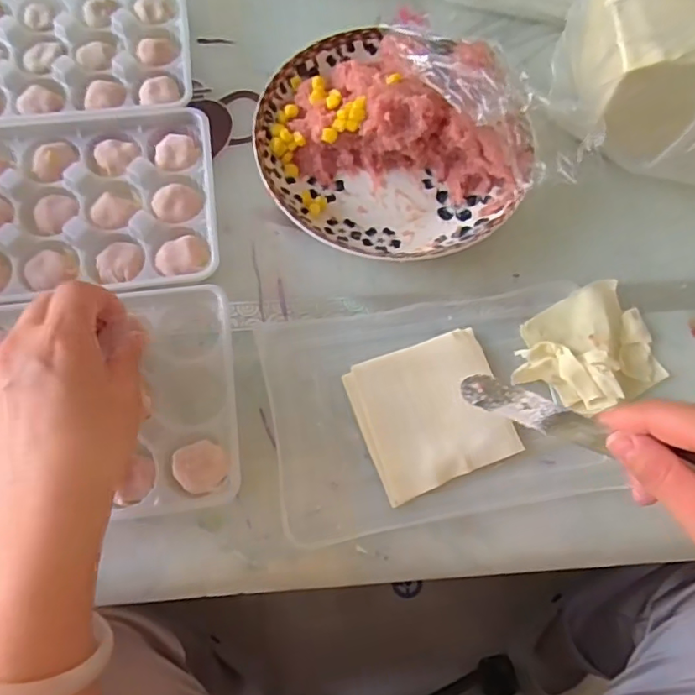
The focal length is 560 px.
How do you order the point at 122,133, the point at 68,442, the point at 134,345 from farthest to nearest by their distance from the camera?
the point at 122,133 → the point at 134,345 → the point at 68,442

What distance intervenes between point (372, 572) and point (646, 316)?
10.36 inches

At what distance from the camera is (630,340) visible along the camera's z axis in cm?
38.4

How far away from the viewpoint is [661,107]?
36.5cm

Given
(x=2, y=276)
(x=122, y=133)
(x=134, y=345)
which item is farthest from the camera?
(x=122, y=133)

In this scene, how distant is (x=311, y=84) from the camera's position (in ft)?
1.330

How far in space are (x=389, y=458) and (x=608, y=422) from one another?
0.130 m

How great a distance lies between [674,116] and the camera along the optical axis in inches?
14.40

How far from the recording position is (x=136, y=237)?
377 millimetres

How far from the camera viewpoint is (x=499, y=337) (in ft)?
1.258

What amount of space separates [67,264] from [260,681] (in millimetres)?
550

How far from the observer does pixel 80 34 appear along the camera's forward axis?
0.434m

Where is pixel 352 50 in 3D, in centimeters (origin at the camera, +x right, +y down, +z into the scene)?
(0.4, -23.3, 43.6)

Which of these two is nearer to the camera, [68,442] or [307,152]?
[68,442]

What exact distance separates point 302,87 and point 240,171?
77 mm

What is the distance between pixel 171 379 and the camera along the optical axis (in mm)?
356

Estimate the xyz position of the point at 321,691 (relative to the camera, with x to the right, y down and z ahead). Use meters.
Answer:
(-0.033, 0.427, 0.690)

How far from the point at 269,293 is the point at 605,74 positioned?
0.274 metres

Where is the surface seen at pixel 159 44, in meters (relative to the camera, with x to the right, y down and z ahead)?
(-0.147, -0.238, 0.436)

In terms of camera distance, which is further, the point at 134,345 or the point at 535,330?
the point at 535,330

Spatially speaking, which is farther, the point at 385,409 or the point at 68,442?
the point at 385,409

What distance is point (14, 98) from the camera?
415mm

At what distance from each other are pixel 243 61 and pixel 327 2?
0.323 feet
